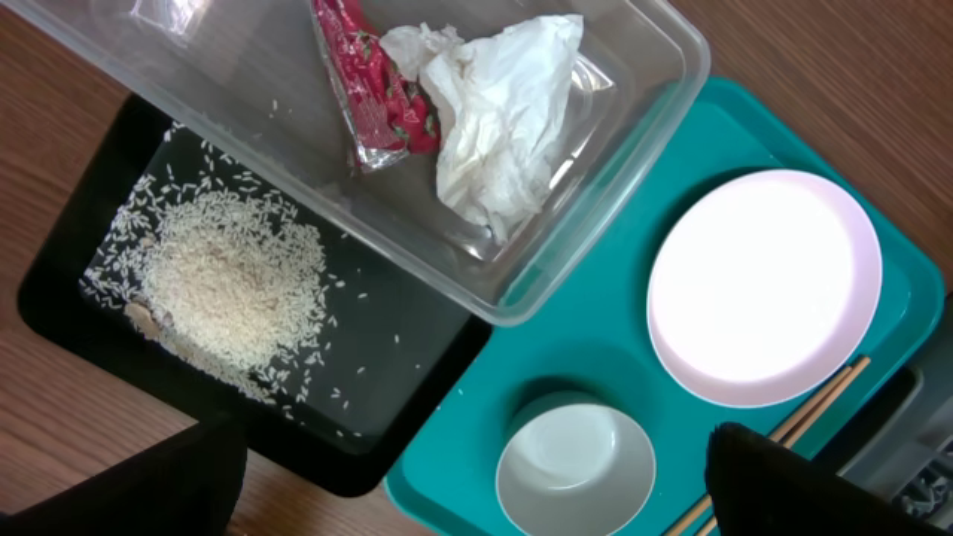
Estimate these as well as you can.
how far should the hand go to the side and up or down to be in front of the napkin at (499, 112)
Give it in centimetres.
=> Right 1.3 cm / up 2.8 cm.
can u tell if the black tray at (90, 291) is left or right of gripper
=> Left.
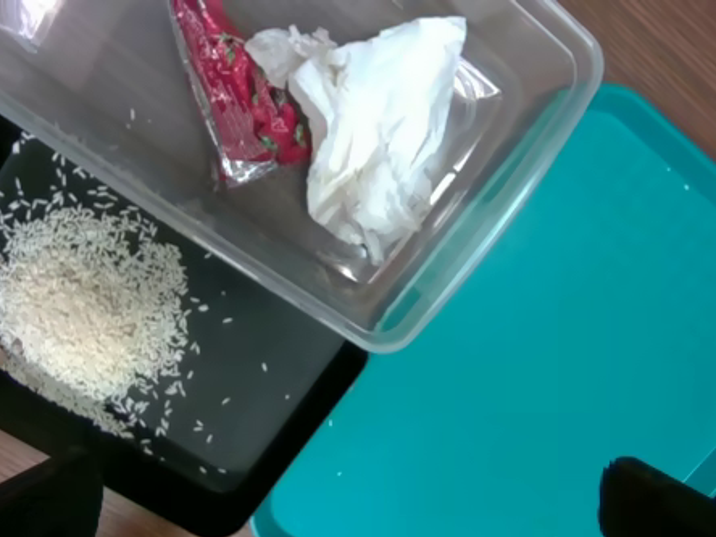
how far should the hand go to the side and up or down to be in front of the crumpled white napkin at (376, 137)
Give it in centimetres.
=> Right 1.3 cm / up 1.9 cm.
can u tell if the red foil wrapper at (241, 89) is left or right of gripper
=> Left.
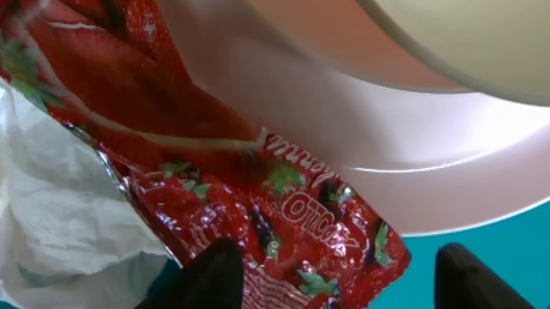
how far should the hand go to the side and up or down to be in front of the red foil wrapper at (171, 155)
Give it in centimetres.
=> Left 3.8 cm / up 1.5 cm.
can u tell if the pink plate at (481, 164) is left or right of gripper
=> Right.
